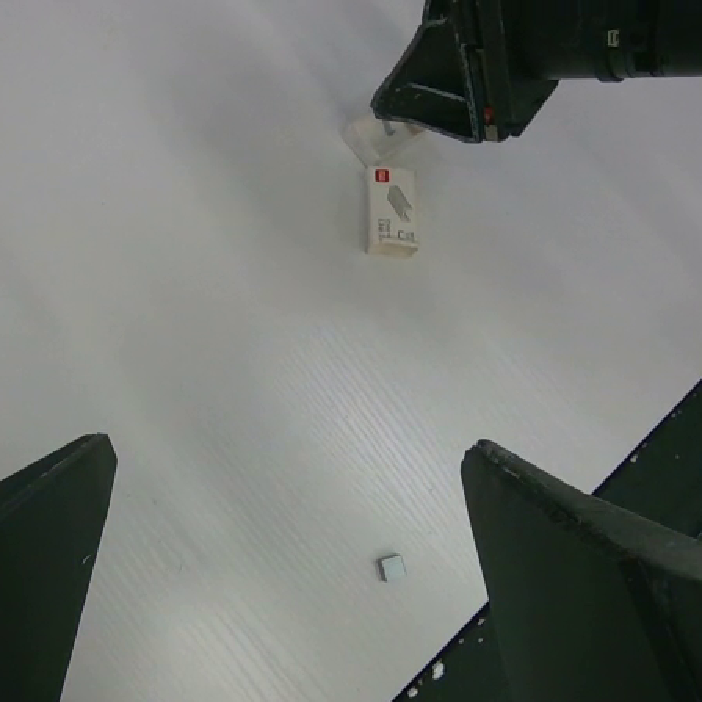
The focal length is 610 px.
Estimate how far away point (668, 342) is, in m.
0.412
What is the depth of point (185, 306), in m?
0.344
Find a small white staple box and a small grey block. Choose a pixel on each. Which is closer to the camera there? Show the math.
Small white staple box: at (389, 184), depth ≈ 37.2 cm
Small grey block: at (392, 564), depth ≈ 33.5 cm
Depths: 33.5 < 37.2
Closer: small grey block
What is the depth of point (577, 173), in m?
0.426
